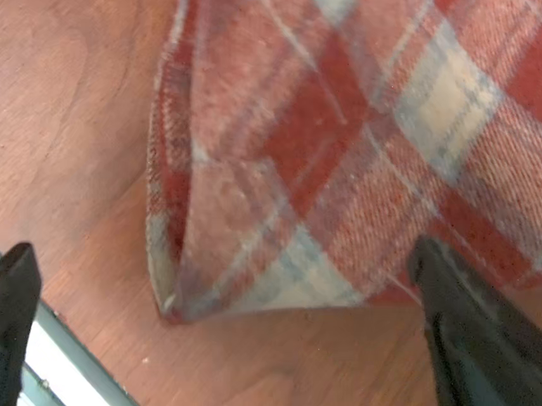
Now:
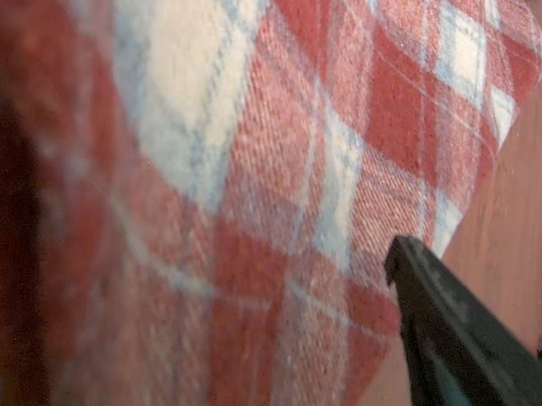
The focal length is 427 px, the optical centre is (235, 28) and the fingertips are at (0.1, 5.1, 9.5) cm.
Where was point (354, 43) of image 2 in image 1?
[506, 5]
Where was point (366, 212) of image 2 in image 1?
[494, 151]
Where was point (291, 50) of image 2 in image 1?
out of view
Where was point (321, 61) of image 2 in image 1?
out of view
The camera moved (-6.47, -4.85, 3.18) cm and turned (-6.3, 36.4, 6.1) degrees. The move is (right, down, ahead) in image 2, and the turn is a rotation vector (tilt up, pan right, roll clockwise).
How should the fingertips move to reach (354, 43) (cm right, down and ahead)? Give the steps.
In image 1: (506, 5)
Lens distortion: small
With the camera's turn undone = (506, 5) rotated by (6.3, -36.4, -6.1) degrees = (201, -48)
Shift in x = 201 - 354 = -153 px
Pixels from centre = 201 - 235 = -34 px
Depth = (focal length * move right - pixels from centre * move ahead) / shift = (427 * (-6.47) - (-34) * 3.18) / (-153) = (-2762.69 - (-108.12)) / (-153) = -2654.57 / (-153) = 17.4 cm
Right of the camera = (x - centre x) * depth / focal length = (354 - 235) * 17.4 / 427 = 4.8 cm
Down from the camera = (y - centre y) * depth / focal length = (43 - 28) * 17.4 / 427 = 0.6 cm
Offset = (right, down, depth) - fingertips = (4.8, 0.6, 17.4) - (0.1, 5.1, 9.5) = (4.7, -4.5, 7.9) cm
Would closing now pinch that exact spot? no
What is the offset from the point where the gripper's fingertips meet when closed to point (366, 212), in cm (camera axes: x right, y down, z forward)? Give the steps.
In image 1: (494, 151)
Lens distortion: small
With the camera's turn undone = (494, 151) rotated by (6.3, -36.4, -6.1) degrees = (202, 76)
Shift in x = 202 - 366 = -164 px
Pixels from centre = 202 - 235 = -33 px
Depth = (focal length * move right - pixels from centre * move ahead) / shift = (427 * (-6.47) - (-33) * 3.18) / (-164) = (-2762.69 - (-104.94)) / (-164) = -2657.75 / (-164) = 16.2 cm
Right of the camera ≈ 5.0 cm
Down from the camera ≈ 6.5 cm
Offset = (right, down, depth) - fingertips = (5.0, 6.5, 16.2) - (0.1, 5.1, 9.5) = (4.9, 1.4, 6.7) cm
Would closing now pinch that exact spot? no
